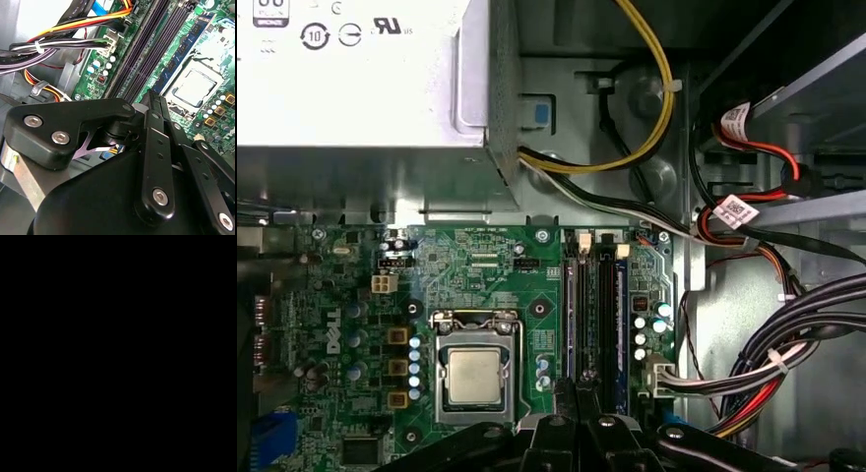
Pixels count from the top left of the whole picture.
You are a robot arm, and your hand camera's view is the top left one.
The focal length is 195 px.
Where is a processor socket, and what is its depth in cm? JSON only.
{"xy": [194, 87], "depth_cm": 21.9}
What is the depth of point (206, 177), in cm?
8.7
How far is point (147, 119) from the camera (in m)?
0.12
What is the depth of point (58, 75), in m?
0.24
